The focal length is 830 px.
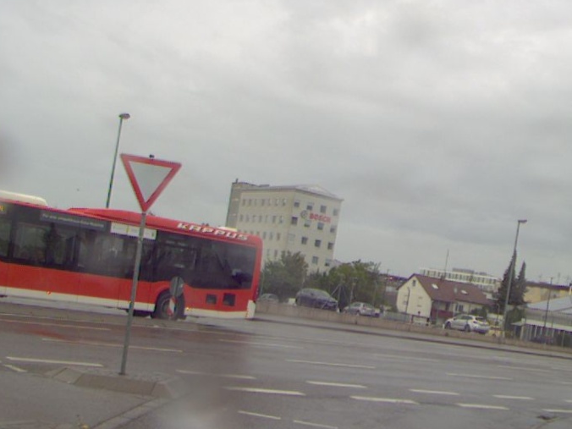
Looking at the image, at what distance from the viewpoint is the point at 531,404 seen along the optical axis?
1948 centimetres

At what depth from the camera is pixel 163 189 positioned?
11560 mm

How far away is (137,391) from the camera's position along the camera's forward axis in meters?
10.9

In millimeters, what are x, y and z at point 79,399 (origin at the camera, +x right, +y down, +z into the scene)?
(-2363, 2052, 9674)

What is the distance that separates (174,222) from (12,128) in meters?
22.6

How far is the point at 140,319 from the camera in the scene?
24.1 meters

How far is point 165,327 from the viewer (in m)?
24.2

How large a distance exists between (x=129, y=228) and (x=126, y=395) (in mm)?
15637

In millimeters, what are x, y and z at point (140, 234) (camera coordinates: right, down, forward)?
(-4459, 643, 26279)

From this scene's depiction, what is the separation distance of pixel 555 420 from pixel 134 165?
10.5 metres

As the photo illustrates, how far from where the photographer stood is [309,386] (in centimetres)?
1573

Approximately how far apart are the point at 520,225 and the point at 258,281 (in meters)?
29.5

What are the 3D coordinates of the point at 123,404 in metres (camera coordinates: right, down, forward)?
(-1.91, 2.16, 9.89)

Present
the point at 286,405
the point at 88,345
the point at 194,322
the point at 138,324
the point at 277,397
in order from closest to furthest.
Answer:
the point at 88,345 < the point at 286,405 < the point at 277,397 < the point at 138,324 < the point at 194,322

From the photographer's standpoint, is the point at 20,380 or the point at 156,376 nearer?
the point at 20,380

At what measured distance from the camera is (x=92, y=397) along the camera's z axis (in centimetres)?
1068

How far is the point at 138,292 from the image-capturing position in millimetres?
26209

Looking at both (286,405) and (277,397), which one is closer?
(286,405)

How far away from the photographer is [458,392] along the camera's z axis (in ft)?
64.5

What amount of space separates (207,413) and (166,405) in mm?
509

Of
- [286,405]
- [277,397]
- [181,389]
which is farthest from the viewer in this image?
[277,397]

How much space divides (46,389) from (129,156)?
3190 millimetres

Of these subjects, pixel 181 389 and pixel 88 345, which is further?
pixel 181 389
